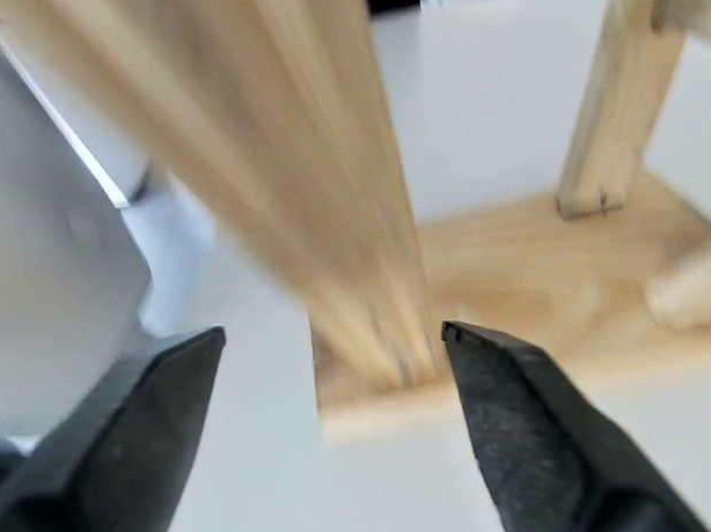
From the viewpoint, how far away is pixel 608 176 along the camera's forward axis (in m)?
0.202

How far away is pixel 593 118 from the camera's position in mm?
185

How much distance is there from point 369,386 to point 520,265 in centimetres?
11.3

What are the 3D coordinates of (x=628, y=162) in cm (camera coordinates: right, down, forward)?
(14.4, -5.4, 19.6)

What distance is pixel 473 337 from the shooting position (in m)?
0.084

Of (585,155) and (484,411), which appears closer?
(484,411)

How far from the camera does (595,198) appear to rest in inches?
8.35

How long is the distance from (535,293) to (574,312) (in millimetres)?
21

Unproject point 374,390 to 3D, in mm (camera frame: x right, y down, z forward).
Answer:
(10, 63, 172)

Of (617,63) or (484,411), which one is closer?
(484,411)

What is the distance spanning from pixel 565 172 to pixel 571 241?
40mm

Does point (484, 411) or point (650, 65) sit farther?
point (650, 65)

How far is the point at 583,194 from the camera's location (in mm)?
210

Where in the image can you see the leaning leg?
(327, 220)

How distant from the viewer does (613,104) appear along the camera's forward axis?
0.175 m

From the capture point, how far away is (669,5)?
143 millimetres

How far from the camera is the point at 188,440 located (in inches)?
2.91

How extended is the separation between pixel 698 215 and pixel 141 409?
277 mm
